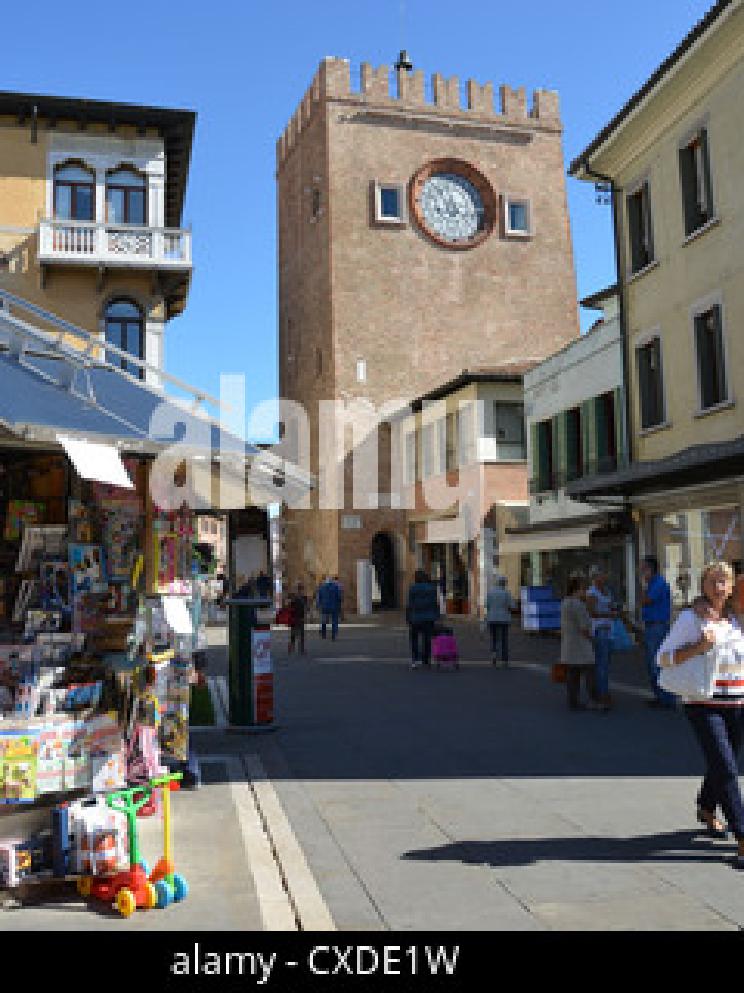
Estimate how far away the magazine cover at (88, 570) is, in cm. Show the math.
Edges: (88, 543), (88, 593)
True size: about 33.5 cm
Size in the image = 593 - 543 = 50 px
Focal length: about 880 px
Distance = focal length * true size / size in the image = 880 * 33.5 / 50 = 589.6 cm
